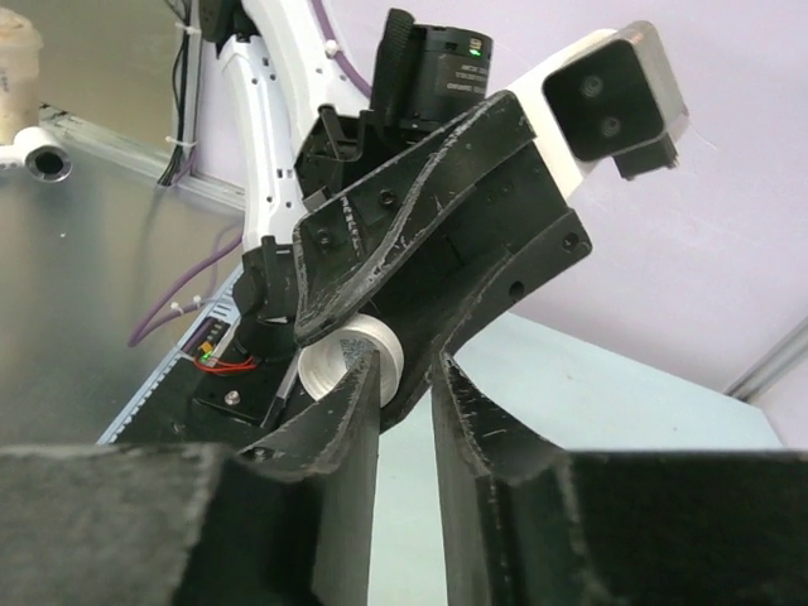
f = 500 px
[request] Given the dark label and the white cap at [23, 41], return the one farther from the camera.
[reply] The white cap
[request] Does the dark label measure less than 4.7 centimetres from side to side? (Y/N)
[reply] Y
